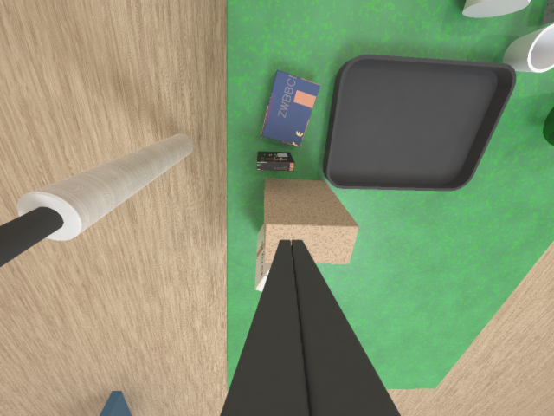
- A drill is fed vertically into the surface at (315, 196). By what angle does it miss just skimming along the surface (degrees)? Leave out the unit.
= 0
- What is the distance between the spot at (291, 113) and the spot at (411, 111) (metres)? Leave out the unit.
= 0.18
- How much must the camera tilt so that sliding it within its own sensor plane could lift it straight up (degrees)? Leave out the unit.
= 63
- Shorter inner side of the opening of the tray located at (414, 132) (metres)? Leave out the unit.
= 0.17
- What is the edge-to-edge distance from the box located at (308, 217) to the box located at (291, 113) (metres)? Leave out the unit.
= 0.06
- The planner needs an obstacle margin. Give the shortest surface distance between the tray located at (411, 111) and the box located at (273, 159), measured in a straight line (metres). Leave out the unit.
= 0.06
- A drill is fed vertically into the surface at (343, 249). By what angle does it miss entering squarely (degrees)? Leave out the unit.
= 0
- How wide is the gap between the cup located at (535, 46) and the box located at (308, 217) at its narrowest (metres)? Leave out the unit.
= 0.28
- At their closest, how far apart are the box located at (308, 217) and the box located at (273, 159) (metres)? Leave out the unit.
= 0.03
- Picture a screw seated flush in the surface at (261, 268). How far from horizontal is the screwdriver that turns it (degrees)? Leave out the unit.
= 0
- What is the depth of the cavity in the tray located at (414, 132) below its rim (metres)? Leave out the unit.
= 0.02
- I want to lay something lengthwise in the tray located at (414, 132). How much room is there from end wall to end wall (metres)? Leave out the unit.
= 0.23
